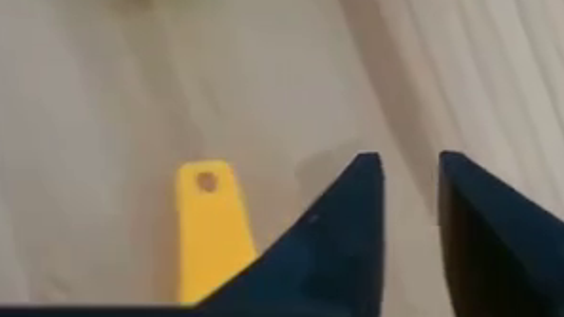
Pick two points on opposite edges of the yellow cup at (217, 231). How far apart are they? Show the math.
Physical size ≈ 3.4 cm
Edge pixels: (178, 232), (252, 231)
Apparent size = √((252 − 178)² + (232 − 231)²) = 74 px
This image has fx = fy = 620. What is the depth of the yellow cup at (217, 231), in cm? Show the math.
Distance from the camera = focal length × physical size ÷ apparent size = 620 × 3.4 ÷ 74 = 28.5 cm
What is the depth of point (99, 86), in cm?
30.1
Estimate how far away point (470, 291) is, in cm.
8.6
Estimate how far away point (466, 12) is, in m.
0.431
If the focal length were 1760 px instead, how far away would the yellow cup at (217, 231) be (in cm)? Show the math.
Distance from the camera = focal length × physical size ÷ apparent size = 1760 × 3.4 ÷ 74 = 80.9 cm
